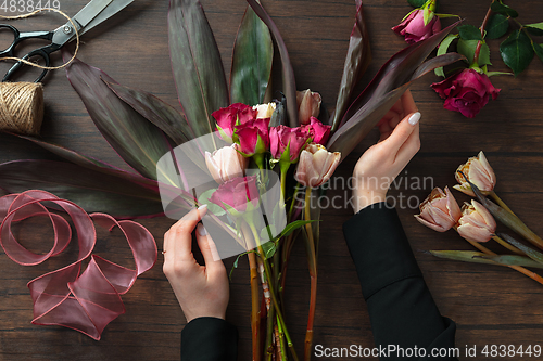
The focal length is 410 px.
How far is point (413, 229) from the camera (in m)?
0.472
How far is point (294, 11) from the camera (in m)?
0.480
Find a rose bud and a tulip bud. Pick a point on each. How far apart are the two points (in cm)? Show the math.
Rose bud: at (466, 92), depth ~ 44.1 cm
Tulip bud: at (439, 210), depth ~ 44.5 cm
Difference in the image plane ~ 13.0 cm
Depth difference = 44.5 - 44.1 = 0.4 cm
Distance = sqrt(difference in the image plane**2 + depth difference**2) = sqrt(13.0**2 + 0.4**2) = 13.0 cm
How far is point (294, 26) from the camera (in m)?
0.479
